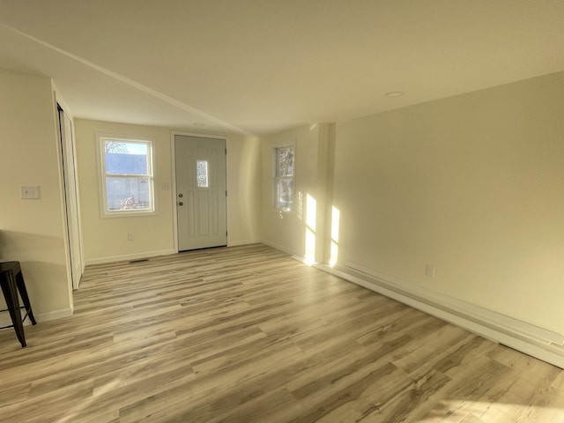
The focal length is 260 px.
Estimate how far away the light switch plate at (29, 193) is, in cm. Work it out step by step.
Opposite edges: (20, 192), (40, 192)
Actual size ≈ 16.9 cm
Size in the image = 40 − 20 = 20 px
Distance = focal length × actual size ÷ size in the image = 260 × 16.9 ÷ 20 = 219.7 cm
